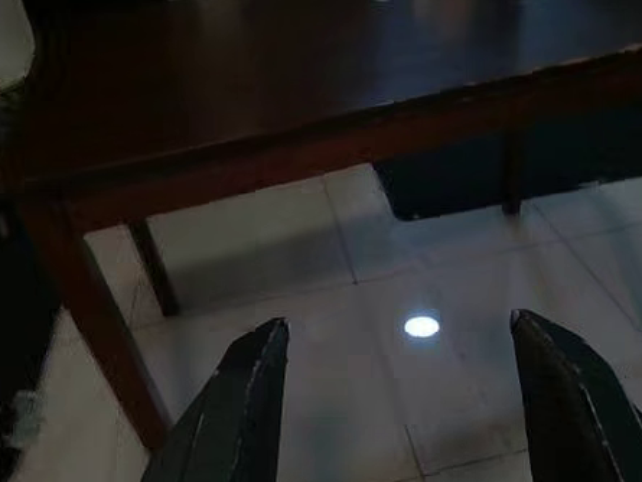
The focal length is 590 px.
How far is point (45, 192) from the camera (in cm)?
49.0
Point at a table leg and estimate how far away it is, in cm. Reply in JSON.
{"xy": [67, 256], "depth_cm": 53.5}
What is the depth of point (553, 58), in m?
0.574
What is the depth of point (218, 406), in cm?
7.6
